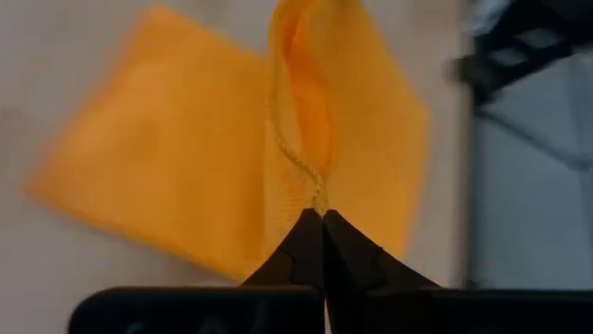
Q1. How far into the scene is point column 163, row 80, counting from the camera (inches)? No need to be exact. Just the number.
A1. 8

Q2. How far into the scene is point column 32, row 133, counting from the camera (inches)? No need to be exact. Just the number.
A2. 7

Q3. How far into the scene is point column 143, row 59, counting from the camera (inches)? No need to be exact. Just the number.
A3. 8

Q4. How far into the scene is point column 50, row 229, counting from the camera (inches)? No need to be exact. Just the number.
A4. 6

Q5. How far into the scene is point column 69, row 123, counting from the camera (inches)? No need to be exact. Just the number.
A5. 7

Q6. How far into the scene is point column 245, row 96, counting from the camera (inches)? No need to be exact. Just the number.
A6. 9

